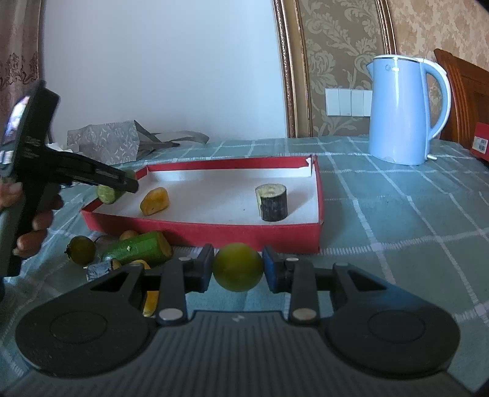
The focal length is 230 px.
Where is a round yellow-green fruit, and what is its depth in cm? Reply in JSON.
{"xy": [238, 267], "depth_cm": 12.1}
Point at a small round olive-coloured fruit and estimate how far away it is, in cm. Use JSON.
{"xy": [81, 249], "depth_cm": 21.4}
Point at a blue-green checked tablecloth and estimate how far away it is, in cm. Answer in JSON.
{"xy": [397, 220], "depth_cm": 22.8}
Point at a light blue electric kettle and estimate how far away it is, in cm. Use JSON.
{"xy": [400, 112], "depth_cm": 36.0}
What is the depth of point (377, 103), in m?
0.404
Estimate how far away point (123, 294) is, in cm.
6.2
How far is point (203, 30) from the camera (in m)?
0.679
